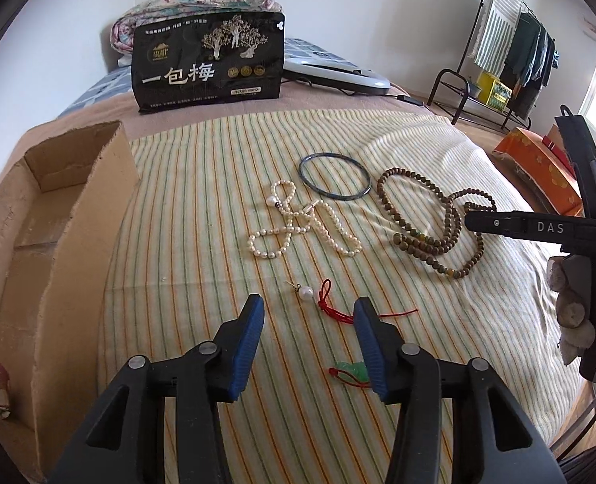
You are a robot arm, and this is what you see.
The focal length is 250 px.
Estimate the real-world distance between the rack at pixel <459, 108> and the single pearl drop at pixel <305, 293>.

1897 mm

Would you say the rack at pixel <459, 108> is behind the black snack bag at pixel <208, 62>, depth-wise, from the camera's view?

yep

What's the camera depth reading for the single pearl drop at pixel <305, 293>?

147 mm

Calculate the distance from the surface at <297, 118> to the black snack bag at pixel <208, 62>.

169 mm

How far is the surface at <141, 282> to the surface at <335, 192>?

170 mm

